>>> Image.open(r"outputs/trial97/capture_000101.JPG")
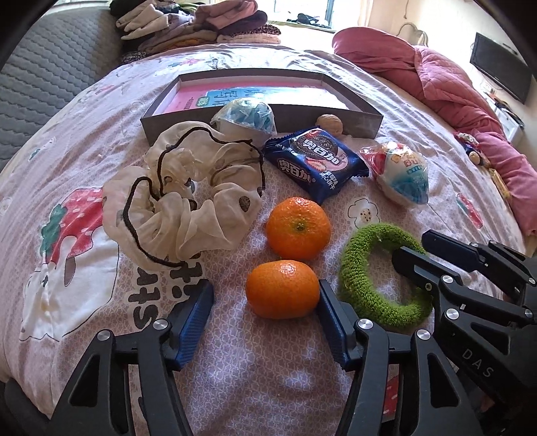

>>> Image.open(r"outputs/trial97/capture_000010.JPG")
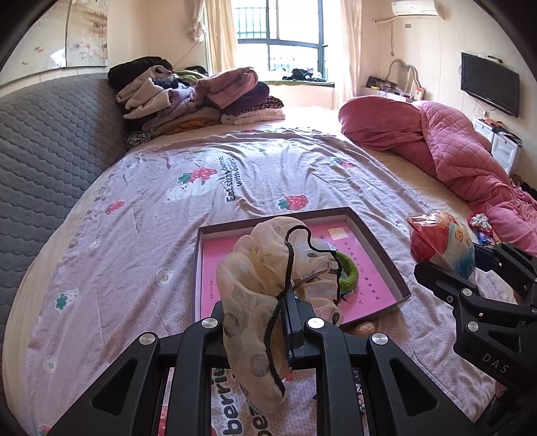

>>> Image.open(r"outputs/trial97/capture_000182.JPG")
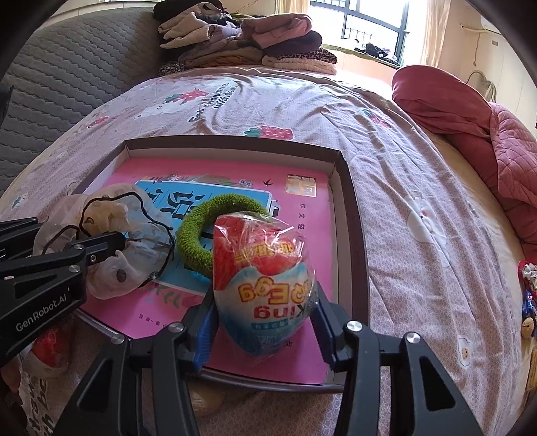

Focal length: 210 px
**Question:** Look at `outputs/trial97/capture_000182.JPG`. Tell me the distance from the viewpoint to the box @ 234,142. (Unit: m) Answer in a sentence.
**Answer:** The range from the camera to the box @ 234,142 is 0.223 meters.

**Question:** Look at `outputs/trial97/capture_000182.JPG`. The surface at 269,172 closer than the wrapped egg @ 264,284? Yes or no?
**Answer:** no

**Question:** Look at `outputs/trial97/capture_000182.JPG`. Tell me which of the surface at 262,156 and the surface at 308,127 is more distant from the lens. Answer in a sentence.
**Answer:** Between the surface at 262,156 and the surface at 308,127, the greater distance from the camera belongs to the surface at 308,127.

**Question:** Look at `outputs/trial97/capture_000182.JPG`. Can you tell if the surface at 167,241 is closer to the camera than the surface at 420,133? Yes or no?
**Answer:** yes

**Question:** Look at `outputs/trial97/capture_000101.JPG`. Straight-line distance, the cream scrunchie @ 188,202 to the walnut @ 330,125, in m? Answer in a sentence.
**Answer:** The distance separating the cream scrunchie @ 188,202 and the walnut @ 330,125 is roughly 0.172 meters.

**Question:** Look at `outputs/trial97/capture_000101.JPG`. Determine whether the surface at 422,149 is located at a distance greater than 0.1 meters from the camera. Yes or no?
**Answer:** yes

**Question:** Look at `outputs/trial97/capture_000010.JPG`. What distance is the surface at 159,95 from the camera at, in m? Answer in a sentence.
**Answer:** The camera is separated from the surface at 159,95 by 0.877 meters.

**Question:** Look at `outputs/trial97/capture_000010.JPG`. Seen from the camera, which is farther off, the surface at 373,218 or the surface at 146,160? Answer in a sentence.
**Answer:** Depth comparison of the surface at 373,218 and the surface at 146,160: the farther is the surface at 146,160.

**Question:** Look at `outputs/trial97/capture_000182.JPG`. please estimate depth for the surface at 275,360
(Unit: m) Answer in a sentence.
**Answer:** The distance from the camera to the surface at 275,360 is 0.109 meters.

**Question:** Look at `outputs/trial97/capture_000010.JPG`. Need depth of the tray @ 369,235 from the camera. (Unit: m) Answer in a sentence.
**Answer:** The depth of the tray @ 369,235 is 0.341 meters.

